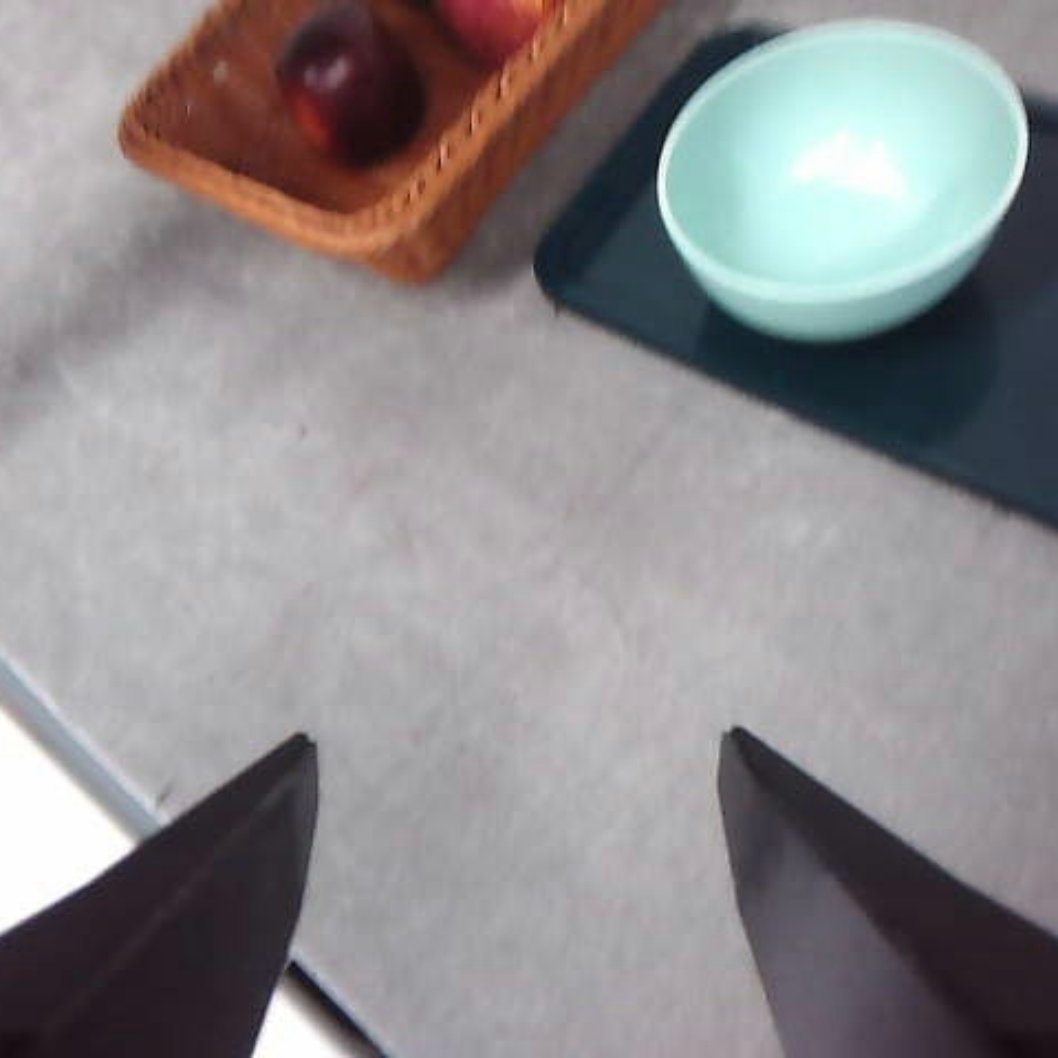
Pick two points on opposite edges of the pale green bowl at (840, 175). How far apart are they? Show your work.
True span ≈ 11.9 cm
Opposite edges: (684, 258), (1017, 91)
Apparent span = sqrt((1017 - 684)^2 + (258 - 91)^2) = 373 px
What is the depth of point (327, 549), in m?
0.403
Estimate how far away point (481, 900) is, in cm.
32.3
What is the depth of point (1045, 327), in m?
0.352
